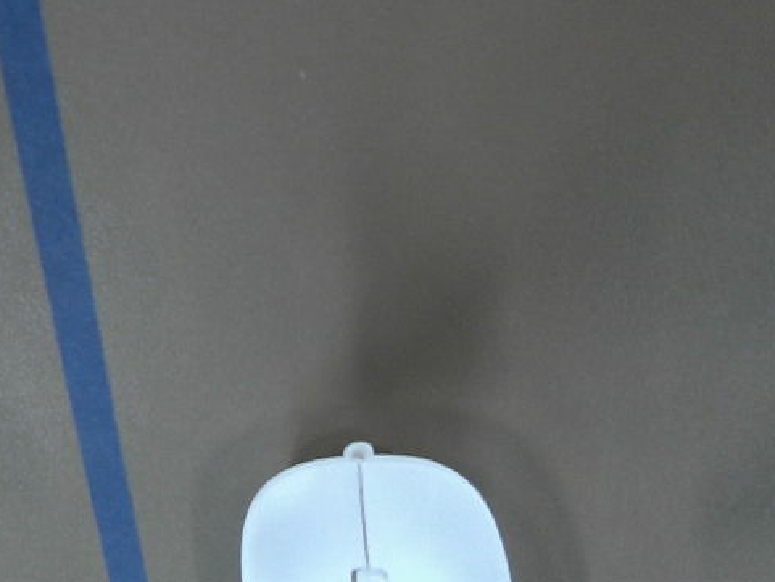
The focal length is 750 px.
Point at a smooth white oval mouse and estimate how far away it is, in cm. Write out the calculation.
Pixel: (374, 565)
Edge pixels: (242, 554), (505, 554)
Apparent size = 505 − 242 = 263 px
Real size ≈ 5.5 cm
Depth = focal length × real size / apparent size = 750 × 5.5 / 263 = 15.7 cm
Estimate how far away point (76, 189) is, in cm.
15.2
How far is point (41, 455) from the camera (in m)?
0.179
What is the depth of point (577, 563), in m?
0.174
